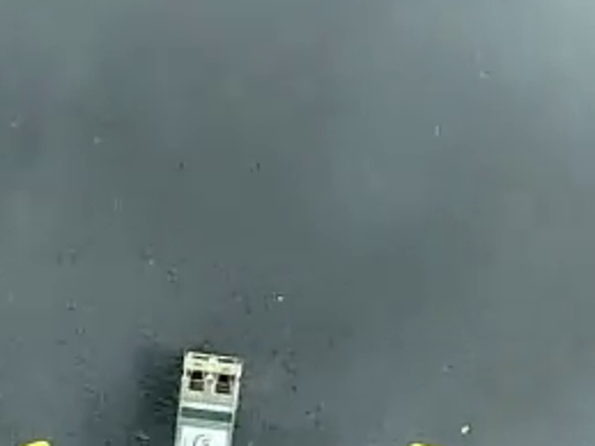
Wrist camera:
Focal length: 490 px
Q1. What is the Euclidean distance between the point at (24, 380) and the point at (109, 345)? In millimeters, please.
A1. 26 millimeters.

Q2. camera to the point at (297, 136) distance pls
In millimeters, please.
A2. 129 millimeters.

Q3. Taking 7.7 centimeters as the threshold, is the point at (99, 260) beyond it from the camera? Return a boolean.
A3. True

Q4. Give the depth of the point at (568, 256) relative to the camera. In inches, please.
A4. 5.4 inches.

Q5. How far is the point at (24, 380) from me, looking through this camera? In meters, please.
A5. 0.104 meters.

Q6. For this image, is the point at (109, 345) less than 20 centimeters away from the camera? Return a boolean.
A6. True

